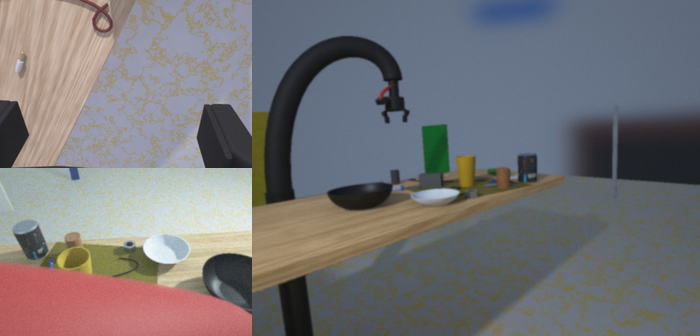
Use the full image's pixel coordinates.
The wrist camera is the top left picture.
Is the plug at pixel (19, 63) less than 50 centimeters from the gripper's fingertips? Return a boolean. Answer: True
